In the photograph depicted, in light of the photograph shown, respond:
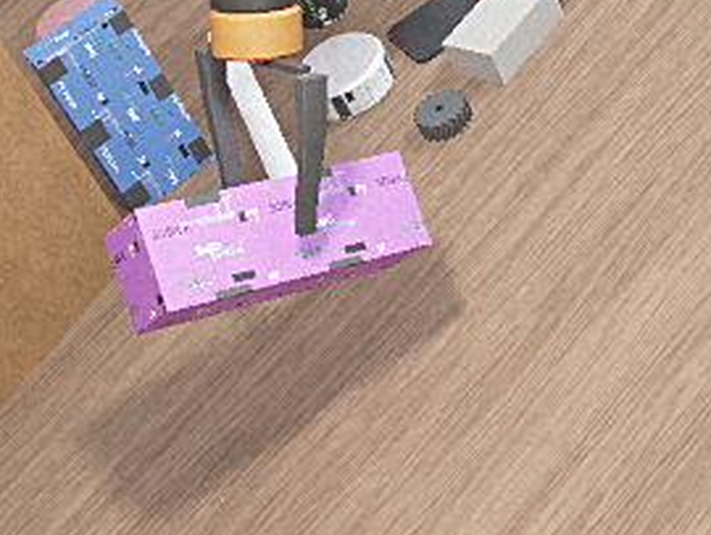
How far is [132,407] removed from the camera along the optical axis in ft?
4.759

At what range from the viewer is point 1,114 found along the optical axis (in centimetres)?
144.7

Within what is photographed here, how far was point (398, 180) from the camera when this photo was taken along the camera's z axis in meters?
1.290

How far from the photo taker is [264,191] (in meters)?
1.238

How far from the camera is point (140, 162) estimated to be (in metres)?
1.597

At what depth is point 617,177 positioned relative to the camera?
1.409 meters

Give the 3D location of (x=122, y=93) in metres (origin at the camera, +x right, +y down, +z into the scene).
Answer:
(-0.201, -0.150, 1.556)

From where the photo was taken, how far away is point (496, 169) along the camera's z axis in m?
1.472

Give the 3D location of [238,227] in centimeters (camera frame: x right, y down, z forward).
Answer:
(-7.9, -2.7, 122.0)

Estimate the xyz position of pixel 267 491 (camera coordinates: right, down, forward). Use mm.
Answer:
(-64, 163, 1331)

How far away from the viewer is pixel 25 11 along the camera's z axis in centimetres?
195.2

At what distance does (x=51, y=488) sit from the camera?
1.424 meters
